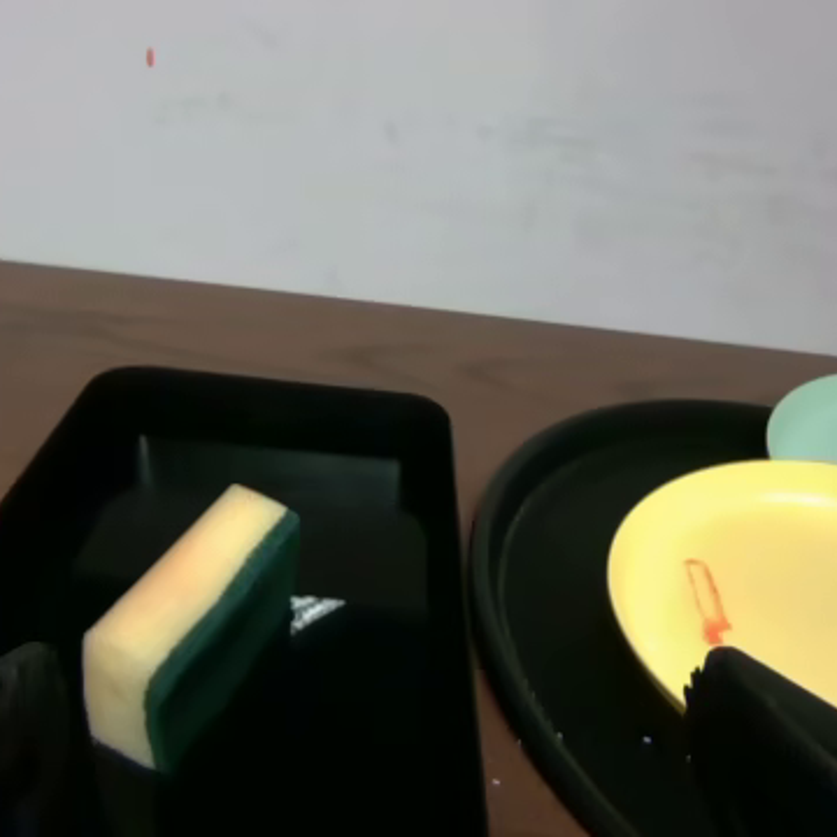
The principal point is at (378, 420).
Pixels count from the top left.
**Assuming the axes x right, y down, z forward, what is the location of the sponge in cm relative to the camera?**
(-6.4, 6.9, 23.9)

